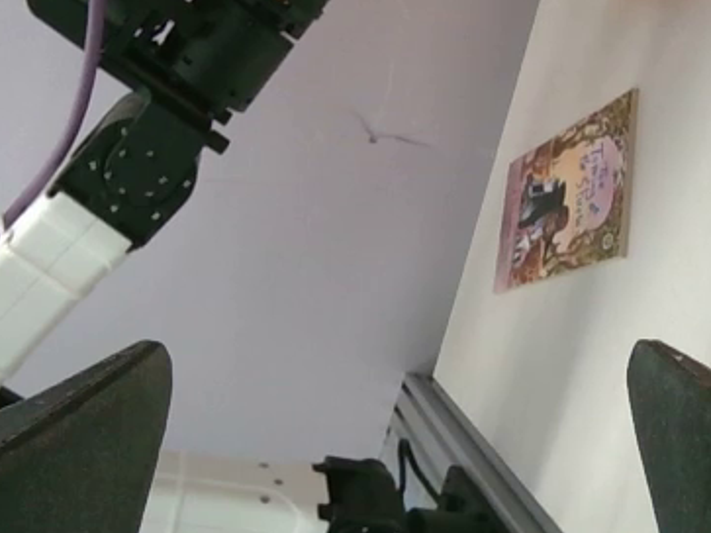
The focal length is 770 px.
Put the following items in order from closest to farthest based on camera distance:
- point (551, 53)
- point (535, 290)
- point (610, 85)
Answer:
point (610, 85) < point (535, 290) < point (551, 53)

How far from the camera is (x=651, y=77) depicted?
537mm

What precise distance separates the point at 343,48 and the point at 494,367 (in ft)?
1.226

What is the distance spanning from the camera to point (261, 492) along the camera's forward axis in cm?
55.1

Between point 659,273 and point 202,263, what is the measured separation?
508mm

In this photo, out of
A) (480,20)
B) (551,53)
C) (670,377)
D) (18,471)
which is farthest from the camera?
(480,20)

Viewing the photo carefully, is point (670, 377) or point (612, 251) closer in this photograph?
point (670, 377)

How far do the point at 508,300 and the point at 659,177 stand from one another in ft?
0.703

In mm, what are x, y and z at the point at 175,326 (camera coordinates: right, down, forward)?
(-193, 64, 851)

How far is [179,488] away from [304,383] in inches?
14.31

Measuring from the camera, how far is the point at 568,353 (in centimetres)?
56.5

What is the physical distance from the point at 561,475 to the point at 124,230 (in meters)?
0.343

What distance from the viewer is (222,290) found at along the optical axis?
851 mm

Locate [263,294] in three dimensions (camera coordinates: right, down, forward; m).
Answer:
(-0.100, 0.031, 0.860)

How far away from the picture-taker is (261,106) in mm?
814

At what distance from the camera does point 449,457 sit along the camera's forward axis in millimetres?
719

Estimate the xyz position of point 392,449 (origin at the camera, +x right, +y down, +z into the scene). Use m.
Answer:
(0.045, 0.213, 0.896)

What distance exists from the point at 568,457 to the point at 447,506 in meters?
0.170

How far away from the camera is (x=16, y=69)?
764 millimetres

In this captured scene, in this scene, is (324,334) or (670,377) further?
(324,334)

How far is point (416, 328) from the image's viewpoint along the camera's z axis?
90.0cm

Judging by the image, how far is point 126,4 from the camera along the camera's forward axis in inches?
14.90

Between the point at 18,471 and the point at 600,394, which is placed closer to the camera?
the point at 18,471
